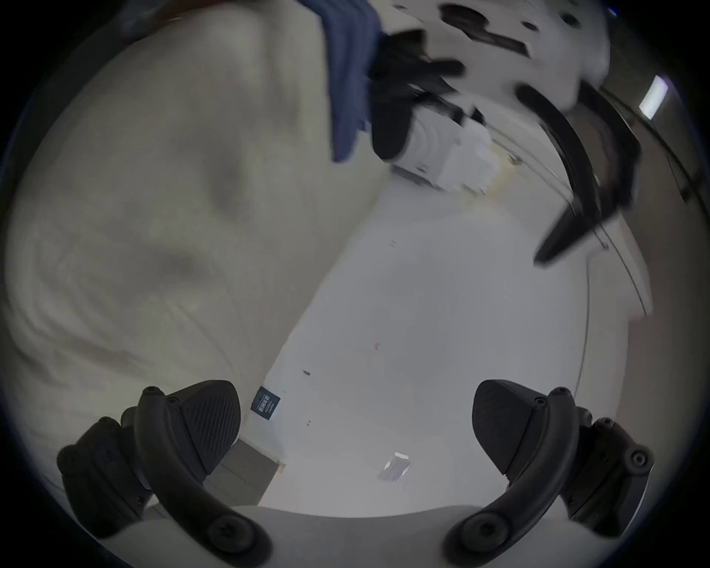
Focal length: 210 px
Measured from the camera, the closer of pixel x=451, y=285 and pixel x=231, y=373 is pixel x=231, y=373.
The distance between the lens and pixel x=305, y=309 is 45.9 inches.
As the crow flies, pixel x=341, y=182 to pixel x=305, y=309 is 29.2 inches.
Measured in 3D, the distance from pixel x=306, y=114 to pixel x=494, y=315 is 65.3 inches.
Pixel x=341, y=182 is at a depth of 25.7 inches.
